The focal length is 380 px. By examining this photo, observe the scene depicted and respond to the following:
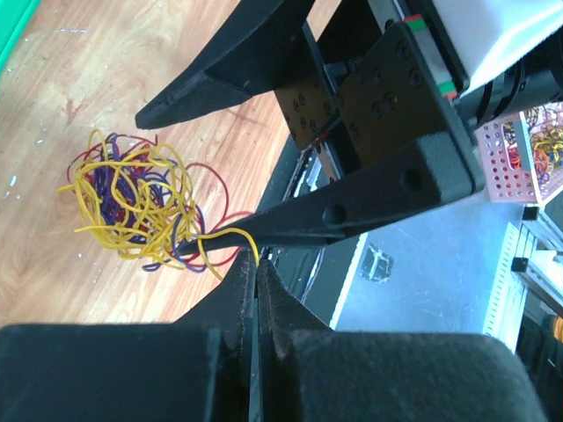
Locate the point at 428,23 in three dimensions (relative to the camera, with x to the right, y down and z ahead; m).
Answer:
(0.048, -0.061, 0.126)

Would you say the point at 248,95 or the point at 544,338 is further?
the point at 544,338

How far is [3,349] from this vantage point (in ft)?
0.102

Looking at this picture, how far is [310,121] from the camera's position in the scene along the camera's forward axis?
191 mm

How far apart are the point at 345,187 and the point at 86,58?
29.4 centimetres

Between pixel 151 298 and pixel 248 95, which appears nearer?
pixel 248 95

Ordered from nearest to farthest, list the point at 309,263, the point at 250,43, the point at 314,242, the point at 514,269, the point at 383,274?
the point at 250,43
the point at 314,242
the point at 309,263
the point at 383,274
the point at 514,269

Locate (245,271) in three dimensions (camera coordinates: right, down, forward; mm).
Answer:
(-11, 19, 118)

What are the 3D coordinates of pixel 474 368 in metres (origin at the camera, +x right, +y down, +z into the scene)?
(0.016, 0.014, 0.033)

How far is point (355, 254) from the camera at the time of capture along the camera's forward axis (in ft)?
1.638

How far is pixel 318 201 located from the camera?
0.147m

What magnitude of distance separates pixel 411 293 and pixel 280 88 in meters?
0.445

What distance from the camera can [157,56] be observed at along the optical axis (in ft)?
1.177

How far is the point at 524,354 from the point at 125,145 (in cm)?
104.7

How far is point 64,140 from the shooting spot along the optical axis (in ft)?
1.016

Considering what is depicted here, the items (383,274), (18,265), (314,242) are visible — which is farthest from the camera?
(383,274)

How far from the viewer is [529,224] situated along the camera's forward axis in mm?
773

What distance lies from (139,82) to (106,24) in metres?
0.056

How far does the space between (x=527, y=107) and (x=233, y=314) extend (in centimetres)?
18.0

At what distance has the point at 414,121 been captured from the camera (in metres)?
0.130

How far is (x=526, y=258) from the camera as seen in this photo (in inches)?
29.17

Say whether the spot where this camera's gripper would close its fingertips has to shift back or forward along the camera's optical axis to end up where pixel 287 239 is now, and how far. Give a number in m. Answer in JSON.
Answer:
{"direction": "forward", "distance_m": 0.036}

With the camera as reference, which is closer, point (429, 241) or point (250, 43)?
point (250, 43)

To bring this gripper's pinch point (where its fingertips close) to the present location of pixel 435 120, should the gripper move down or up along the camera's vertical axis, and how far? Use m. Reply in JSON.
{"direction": "up", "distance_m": 0.049}

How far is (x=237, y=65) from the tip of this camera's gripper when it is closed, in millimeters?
89

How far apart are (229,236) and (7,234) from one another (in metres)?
0.228

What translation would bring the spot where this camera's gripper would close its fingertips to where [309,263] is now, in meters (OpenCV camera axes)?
(0.043, 0.043, 0.309)
